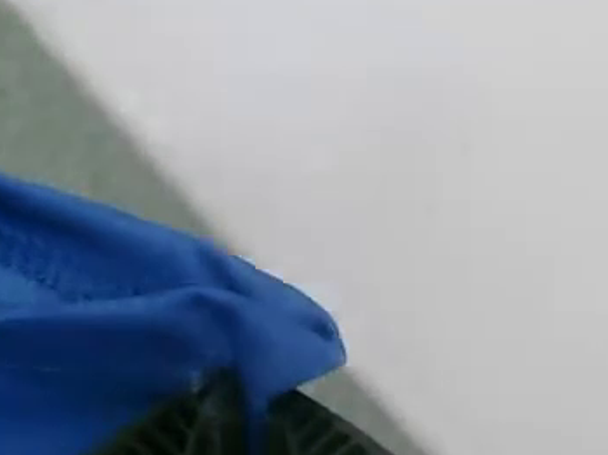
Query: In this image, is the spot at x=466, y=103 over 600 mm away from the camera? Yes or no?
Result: no
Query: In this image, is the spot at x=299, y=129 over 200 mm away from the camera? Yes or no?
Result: yes
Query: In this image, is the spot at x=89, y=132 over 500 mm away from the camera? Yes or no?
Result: no
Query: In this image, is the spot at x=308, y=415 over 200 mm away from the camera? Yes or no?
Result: no
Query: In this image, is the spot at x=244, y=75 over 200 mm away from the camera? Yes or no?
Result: yes
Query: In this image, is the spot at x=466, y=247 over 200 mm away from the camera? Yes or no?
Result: yes
